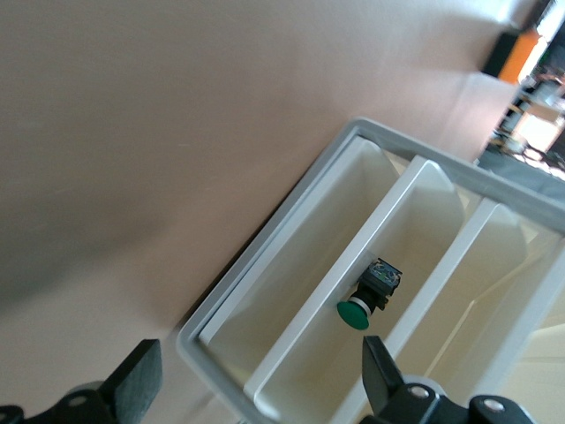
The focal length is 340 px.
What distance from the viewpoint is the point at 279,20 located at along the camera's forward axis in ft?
0.68

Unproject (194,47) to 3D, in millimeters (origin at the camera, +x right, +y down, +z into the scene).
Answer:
(-47, -87, 175)

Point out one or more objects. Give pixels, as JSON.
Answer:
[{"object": "green button", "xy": [367, 301]}]

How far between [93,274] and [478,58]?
664mm

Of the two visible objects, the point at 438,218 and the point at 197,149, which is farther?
the point at 438,218

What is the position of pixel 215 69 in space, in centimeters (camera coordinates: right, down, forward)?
(-3.9, -8.3, 19.2)

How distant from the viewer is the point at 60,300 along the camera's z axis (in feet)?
0.65

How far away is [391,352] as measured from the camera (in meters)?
0.26

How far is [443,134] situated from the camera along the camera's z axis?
0.70 metres

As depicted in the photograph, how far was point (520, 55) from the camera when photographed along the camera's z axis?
0.59 metres

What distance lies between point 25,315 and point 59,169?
9.1 cm

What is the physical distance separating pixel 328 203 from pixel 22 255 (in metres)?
0.25

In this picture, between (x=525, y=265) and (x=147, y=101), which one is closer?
(x=147, y=101)

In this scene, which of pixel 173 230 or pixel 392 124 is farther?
pixel 392 124

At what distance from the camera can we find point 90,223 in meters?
0.19

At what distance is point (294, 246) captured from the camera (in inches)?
13.40

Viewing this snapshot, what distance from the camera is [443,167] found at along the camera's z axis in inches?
12.17

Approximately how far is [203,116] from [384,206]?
18.0cm
